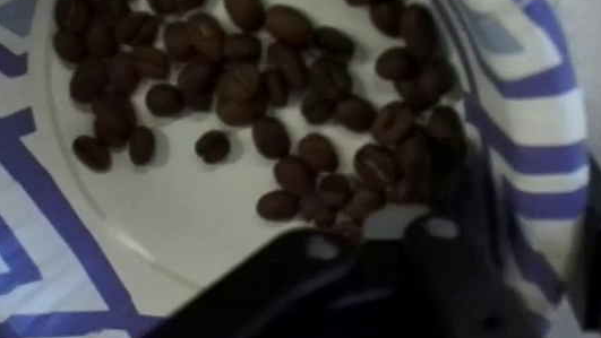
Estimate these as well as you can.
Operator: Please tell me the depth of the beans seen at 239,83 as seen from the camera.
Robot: 18.1 cm.
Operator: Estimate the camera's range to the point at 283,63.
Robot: 17.7 cm.
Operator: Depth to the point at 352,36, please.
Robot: 17.3 cm.
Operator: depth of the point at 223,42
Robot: 18.2 cm.
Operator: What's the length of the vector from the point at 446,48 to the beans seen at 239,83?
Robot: 4.6 cm.
